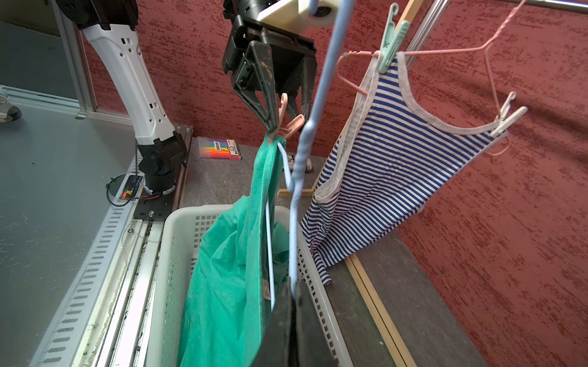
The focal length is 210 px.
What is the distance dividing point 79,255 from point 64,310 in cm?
8.9

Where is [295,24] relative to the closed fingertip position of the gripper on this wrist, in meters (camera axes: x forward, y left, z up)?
(0.129, -0.005, 0.208)

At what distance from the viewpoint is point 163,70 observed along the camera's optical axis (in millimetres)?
639

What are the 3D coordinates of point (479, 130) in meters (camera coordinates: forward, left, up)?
(0.371, -0.342, 0.083)

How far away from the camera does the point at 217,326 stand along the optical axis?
33.6cm

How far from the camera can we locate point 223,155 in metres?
0.701

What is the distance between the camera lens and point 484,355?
51.4cm

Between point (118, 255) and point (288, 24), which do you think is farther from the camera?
point (118, 255)

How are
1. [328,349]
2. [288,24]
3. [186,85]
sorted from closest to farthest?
[328,349] < [288,24] < [186,85]

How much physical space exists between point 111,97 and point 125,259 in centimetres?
52.3

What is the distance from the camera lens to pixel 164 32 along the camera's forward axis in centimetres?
58.1

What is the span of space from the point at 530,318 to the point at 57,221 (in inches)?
39.35

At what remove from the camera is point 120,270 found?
0.381 meters

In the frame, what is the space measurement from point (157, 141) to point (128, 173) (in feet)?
0.643

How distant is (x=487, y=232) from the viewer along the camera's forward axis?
0.527 metres

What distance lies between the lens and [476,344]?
1.733ft

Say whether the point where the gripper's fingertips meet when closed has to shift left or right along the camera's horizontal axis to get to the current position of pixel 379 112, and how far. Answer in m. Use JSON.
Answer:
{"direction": "right", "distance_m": 0.140}

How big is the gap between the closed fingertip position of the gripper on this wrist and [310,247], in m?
0.379

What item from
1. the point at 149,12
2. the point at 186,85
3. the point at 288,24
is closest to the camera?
the point at 288,24

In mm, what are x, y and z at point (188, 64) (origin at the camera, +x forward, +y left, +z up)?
(643, 320, 336)

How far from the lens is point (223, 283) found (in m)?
0.356

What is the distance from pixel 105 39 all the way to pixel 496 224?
89.5 cm

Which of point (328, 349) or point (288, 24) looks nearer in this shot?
point (328, 349)

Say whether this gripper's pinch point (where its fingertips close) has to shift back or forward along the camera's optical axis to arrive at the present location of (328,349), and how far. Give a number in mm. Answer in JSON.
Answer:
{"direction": "back", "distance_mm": 32}

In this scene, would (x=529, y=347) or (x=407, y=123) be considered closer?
(x=407, y=123)

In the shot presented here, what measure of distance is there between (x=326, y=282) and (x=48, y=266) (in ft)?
1.661

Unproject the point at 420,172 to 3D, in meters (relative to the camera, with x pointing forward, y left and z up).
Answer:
(0.423, -0.267, 0.014)
